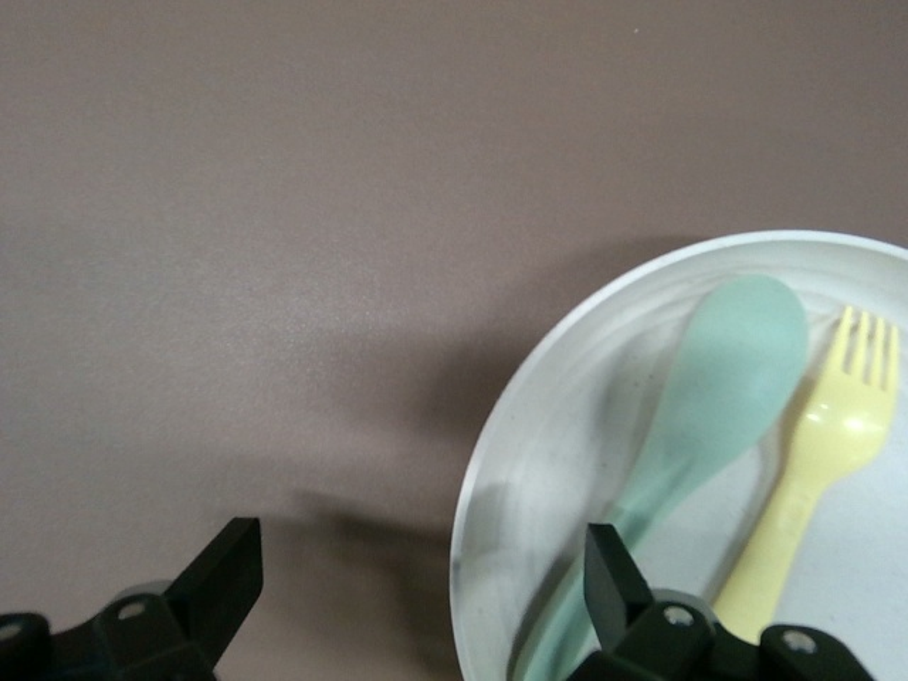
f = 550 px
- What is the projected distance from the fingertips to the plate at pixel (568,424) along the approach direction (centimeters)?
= 1.8
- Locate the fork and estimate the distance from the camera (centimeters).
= (830,424), 16.7 centimeters
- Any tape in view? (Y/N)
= N
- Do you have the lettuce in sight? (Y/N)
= N
